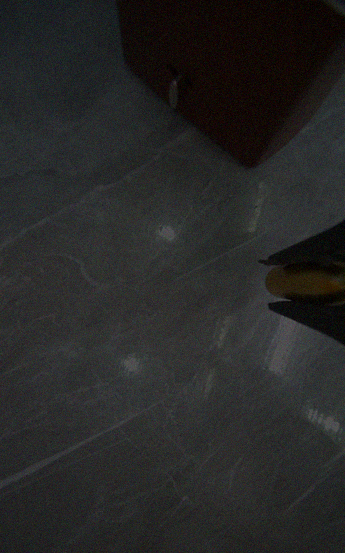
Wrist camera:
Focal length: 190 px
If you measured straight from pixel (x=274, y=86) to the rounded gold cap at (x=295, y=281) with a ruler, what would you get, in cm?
8.1 cm
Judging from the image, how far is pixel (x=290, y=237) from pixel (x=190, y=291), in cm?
7.0 cm
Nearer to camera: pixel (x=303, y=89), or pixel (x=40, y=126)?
pixel (x=303, y=89)
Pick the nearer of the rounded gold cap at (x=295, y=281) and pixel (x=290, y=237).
the rounded gold cap at (x=295, y=281)
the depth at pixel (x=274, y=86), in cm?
8.0 cm
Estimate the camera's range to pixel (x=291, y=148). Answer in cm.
12.3 cm
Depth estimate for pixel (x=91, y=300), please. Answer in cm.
12.3 cm
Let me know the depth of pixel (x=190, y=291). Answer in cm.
12.5 cm
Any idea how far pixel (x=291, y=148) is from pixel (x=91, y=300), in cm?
15.3 cm
